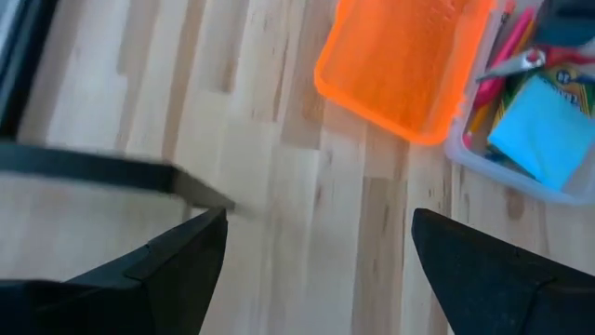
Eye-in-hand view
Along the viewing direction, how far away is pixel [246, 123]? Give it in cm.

29.4 cm

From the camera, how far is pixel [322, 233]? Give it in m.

0.279 m

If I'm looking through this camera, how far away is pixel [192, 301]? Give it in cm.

7.8 cm

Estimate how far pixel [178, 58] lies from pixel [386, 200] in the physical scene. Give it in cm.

25.0 cm

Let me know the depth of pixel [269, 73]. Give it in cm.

30.5 cm

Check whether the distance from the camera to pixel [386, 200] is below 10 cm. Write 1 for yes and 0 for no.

0

